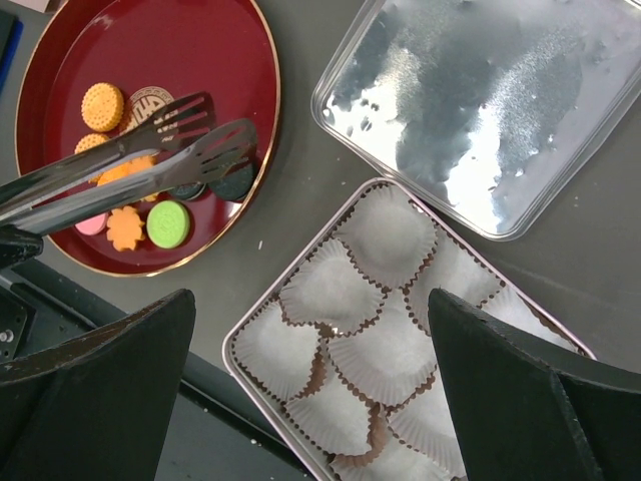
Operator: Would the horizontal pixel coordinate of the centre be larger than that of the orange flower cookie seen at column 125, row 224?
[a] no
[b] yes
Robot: b
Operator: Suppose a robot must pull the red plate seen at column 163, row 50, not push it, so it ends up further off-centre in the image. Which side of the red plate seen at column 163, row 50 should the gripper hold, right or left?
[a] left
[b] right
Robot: a
